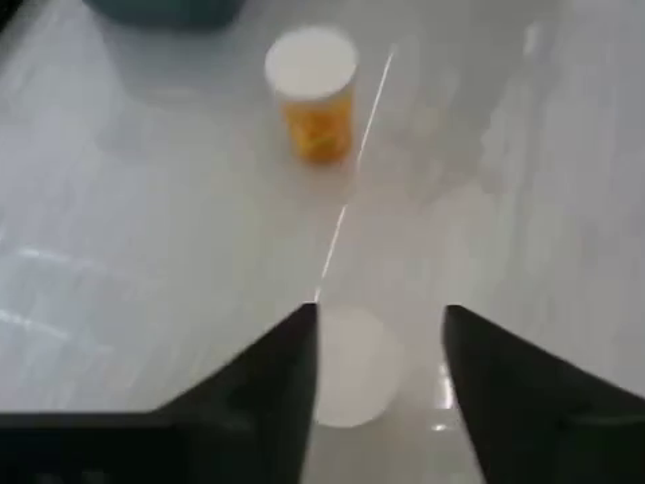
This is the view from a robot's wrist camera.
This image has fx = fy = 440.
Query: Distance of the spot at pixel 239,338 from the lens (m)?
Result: ~0.235 m
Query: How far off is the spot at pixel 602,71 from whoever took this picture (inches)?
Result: ~10.7 in
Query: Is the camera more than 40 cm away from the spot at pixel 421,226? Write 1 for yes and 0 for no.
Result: 0
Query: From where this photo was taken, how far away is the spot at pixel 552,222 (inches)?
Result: ~9.5 in
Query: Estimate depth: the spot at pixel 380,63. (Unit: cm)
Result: ~28.6 cm
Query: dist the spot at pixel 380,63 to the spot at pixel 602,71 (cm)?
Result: ~14.4 cm
